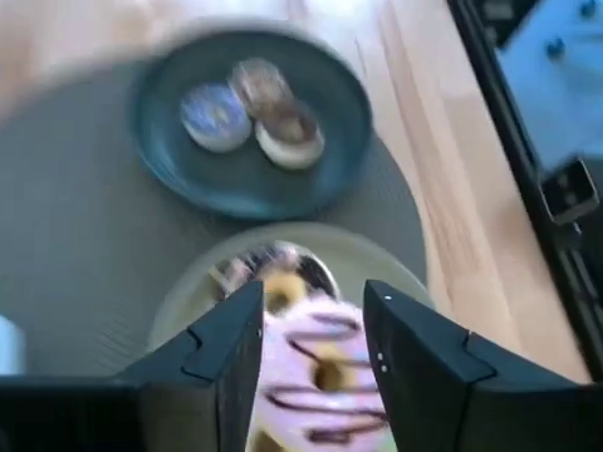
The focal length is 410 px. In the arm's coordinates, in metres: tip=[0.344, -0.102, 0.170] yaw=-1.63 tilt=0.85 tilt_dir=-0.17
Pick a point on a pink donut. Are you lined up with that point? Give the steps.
Pink donut: pixel (302, 338)
Going straight down, the gripper lands at: (273, 369)
Offset right in the image ≈ 0.014 m
Offset up in the image ≈ 0.015 m
Image right, in the arm's axes = (cos(yaw), sin(yaw)) = (cos(-1.63), sin(-1.63)) = (-0.059, -0.998)
Image up, in the arm's axes = (-sin(yaw), cos(yaw)) = (0.998, -0.059)
Move = offset right × image right + offset up × image up = 0.014 × (-0.059, -0.998) + 0.015 × (0.998, -0.059) = (0.014, -0.015) m
New position = tip + move = (0.344, -0.102) + (0.014, -0.015) = (0.358, -0.117) m
Distance to move = √(0.014² + (-0.015)²) = 0.021 m
Lined up (within 0.02 m)? 0.021 ≥ 0.02, so no
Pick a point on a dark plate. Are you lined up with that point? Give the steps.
Dark plate: pixel (231, 182)
Going straight down, the gripper lands at: (273, 369)
Offset right in the image ≈ -0.027 m
Offset up in the image ≈ 0.138 m
Image right, in the arm's axes = (cos(yaw), sin(yaw)) = (cos(-1.63), sin(-1.63)) = (-0.059, -0.998)
Image up, in the arm's axes = (-sin(yaw), cos(yaw)) = (0.998, -0.059)
Move = offset right × image right + offset up × image up = -0.027 × (-0.059, -0.998) + 0.138 × (0.998, -0.059) = (0.139, 0.019) m
New position = tip + move = (0.344, -0.102) + (0.139, 0.019) = (0.483, -0.083) m
Distance to move = √(0.139² + 0.019²) = 0.140 m
Lined up (within 0.02 m)? 0.140 ≥ 0.02, so no
